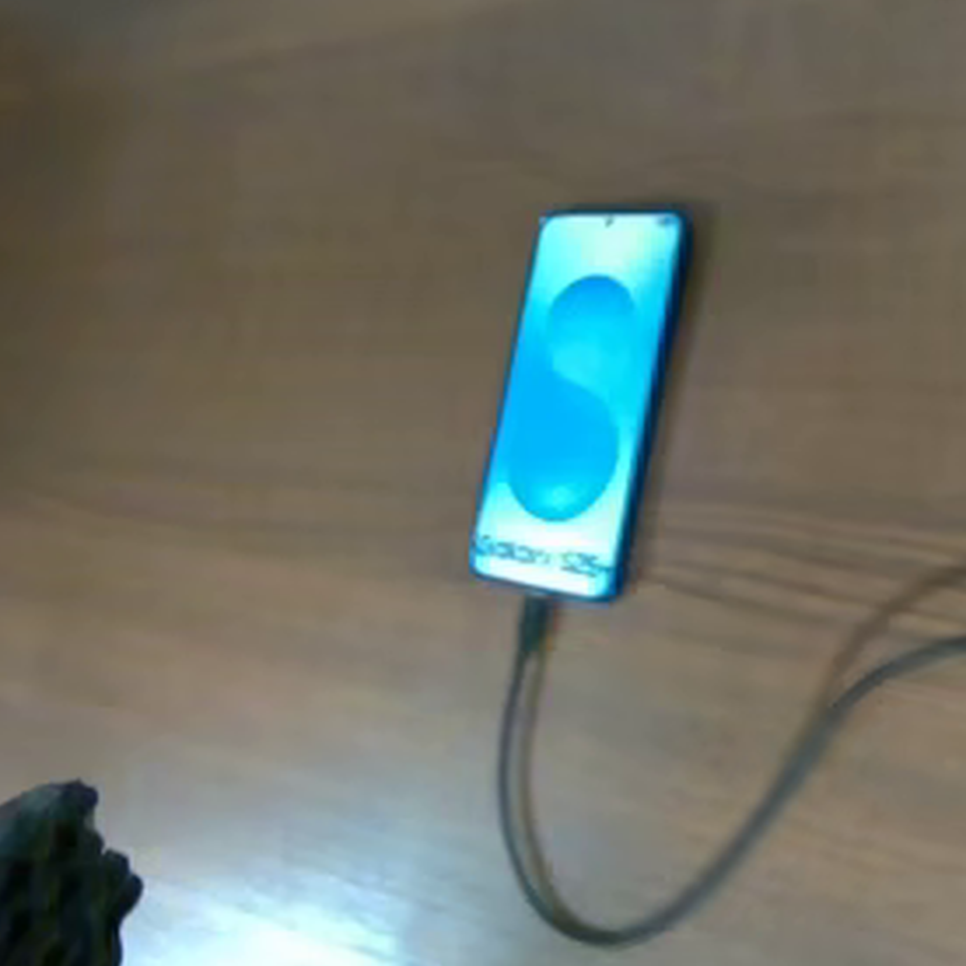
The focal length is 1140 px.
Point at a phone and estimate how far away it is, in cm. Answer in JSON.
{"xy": [561, 495], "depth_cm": 45.8}
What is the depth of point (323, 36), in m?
0.62
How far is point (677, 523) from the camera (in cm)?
43.9
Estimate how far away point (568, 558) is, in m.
0.45
